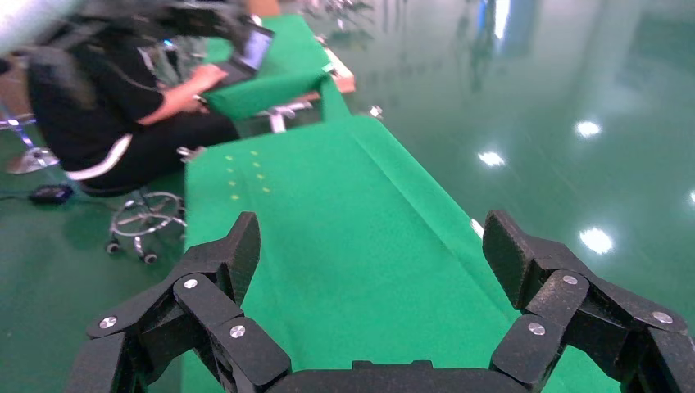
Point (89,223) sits 153.2 cm from the camera.
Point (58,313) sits 119.5 cm from the camera.
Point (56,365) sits 105.5 cm from the camera.
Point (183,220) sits 145.8 cm from the camera.
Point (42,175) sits 187.1 cm from the camera.
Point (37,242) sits 148.2 cm from the camera.
